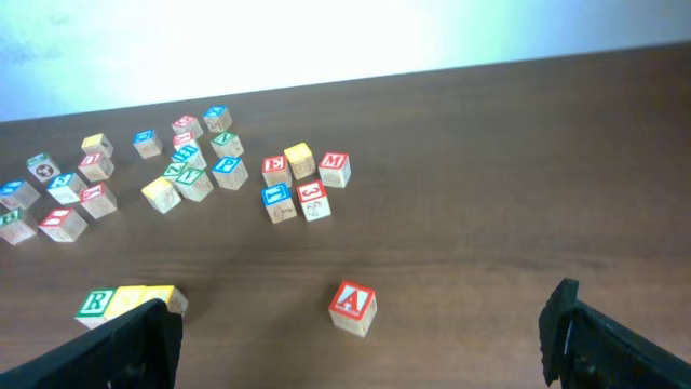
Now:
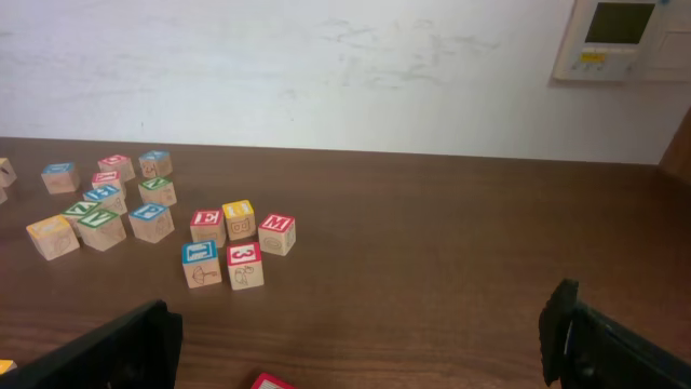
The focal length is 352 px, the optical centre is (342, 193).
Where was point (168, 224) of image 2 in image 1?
[243, 172]
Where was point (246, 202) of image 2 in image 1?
[304, 145]
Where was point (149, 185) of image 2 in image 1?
[219, 141]
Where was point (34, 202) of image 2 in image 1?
[135, 168]
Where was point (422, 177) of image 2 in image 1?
[464, 93]
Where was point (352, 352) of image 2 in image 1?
[409, 260]
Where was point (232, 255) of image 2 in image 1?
[302, 194]
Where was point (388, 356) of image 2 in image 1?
[438, 260]
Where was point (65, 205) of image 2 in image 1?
[161, 168]
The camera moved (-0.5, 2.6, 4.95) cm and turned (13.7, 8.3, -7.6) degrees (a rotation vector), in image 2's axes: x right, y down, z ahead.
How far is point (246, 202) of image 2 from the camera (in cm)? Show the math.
Match in image 1: (304, 145)
Lens distortion: small
Without the rotation = (304, 145) rotated by (-13.7, -8.3, 7.6) degrees = (253, 221)
Parallax in y = 221 - 202 = 19 px
Pixels from centre = 221 - 193 = 28 px
Depth = (focal length × move down - pixels from centre × move ahead) / parallax = (352 × 2.6 - 28 × 4.95) / 19 = (915.2 - 138.6) / 19 = 776.6 / 19 = 40.9 cm
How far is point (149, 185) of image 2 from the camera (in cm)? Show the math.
Match in image 1: (219, 141)
Lens distortion: small
Without the rotation = (219, 141) rotated by (-13.7, -8.3, 7.6) degrees = (163, 205)
Parallax in y = 205 - 185 = 20 px
Pixels from centre = 205 - 193 = 12 px
Depth = (focal length × move down - pixels from centre × move ahead) / parallax = (352 × 2.6 - 12 × 4.95) / 20 = (915.2 - 59.4) / 20 = 855.8 / 20 = 42.8 cm
